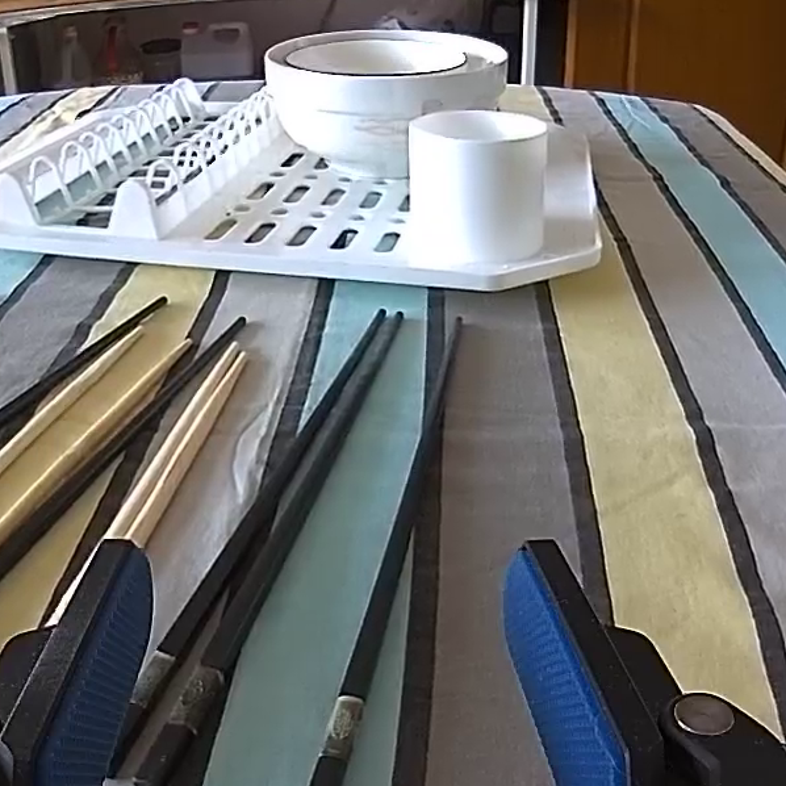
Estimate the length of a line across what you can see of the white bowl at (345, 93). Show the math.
Physical size ≈ 13.4 cm
Opposite edges: (275, 104), (496, 104)
Apparent size = 496 − 275 = 221 px
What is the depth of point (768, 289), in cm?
38.0
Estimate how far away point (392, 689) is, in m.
0.197
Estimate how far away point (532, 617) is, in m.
0.102
